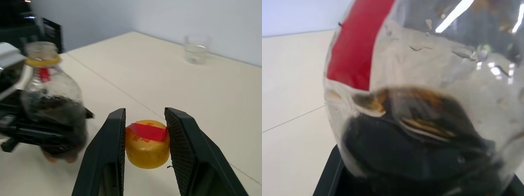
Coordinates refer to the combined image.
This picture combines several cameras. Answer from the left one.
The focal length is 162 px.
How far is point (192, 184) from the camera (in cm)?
6.5
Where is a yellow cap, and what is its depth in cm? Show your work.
Position in the image: (147, 142)
Edges: (147, 119), (147, 168)
Span in the image = 168 - 119 = 49 px
True span ≈ 2.8 cm
Distance from the camera = focal length * true span / span in the image = 162 * 2.8 / 49 = 9.3 cm
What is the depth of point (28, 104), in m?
0.158
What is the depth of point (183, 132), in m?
0.070
